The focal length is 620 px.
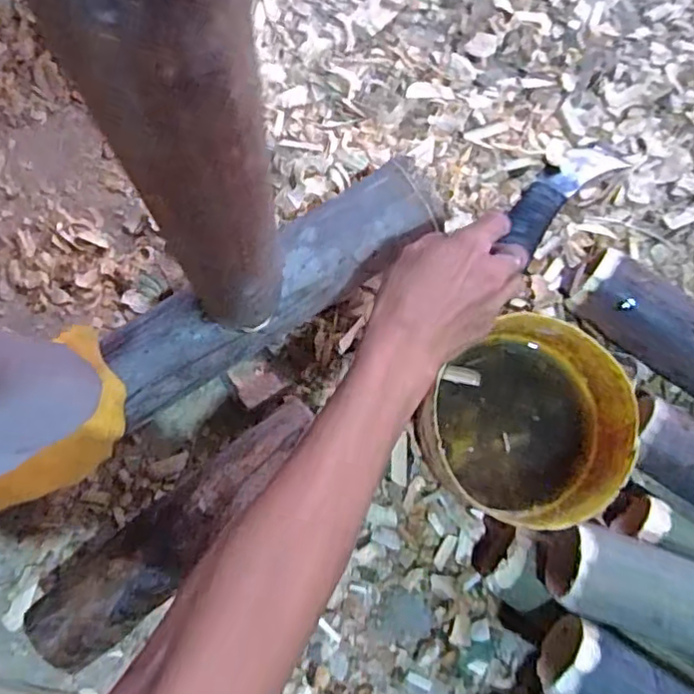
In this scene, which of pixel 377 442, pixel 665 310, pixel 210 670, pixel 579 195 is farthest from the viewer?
pixel 579 195

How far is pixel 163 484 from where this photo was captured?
523mm

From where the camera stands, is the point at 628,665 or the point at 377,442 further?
the point at 628,665

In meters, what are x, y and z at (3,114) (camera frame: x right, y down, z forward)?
(-0.330, -0.224, 0.594)

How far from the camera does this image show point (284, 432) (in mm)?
463

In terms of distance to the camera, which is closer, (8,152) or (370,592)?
(370,592)

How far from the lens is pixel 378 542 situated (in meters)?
0.517

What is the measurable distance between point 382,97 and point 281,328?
25.9 centimetres

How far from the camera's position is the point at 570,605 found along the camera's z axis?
419mm

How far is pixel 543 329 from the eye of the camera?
489 mm

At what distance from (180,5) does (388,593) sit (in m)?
0.472

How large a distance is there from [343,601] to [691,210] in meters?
0.462

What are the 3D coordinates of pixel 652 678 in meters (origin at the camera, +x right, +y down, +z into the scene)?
(0.198, 0.215, 0.401)

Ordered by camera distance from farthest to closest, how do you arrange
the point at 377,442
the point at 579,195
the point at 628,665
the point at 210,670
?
the point at 579,195, the point at 628,665, the point at 377,442, the point at 210,670

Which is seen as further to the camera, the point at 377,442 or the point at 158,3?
the point at 377,442

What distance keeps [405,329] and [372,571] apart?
0.818 ft

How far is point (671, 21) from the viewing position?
608 millimetres

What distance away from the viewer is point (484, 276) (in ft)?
1.246

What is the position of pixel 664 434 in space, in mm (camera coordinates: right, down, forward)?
(248, 68, 483)

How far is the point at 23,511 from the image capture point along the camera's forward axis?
513 millimetres

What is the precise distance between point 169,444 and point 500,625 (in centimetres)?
31.5

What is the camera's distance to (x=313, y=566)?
0.285 meters

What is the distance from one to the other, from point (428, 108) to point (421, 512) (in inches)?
14.53
